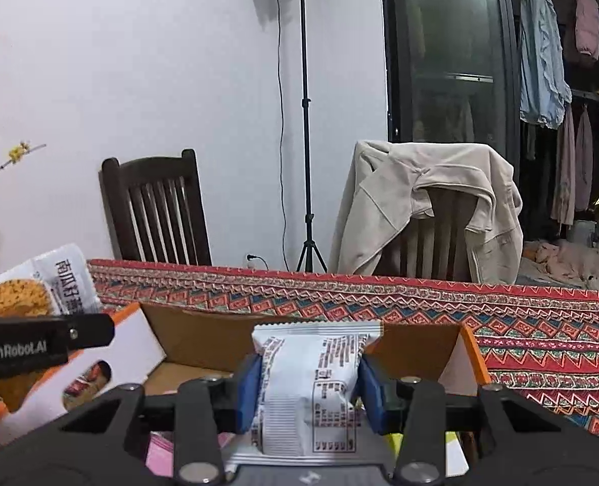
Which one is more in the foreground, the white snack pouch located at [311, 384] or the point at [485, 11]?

the white snack pouch located at [311, 384]

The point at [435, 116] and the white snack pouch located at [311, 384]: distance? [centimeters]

about 194.6 centimeters

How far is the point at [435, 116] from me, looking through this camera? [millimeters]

about 1787 millimeters

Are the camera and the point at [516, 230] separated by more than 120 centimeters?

no

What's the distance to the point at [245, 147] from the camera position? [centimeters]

about 152.5 centimeters

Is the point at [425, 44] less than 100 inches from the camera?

yes

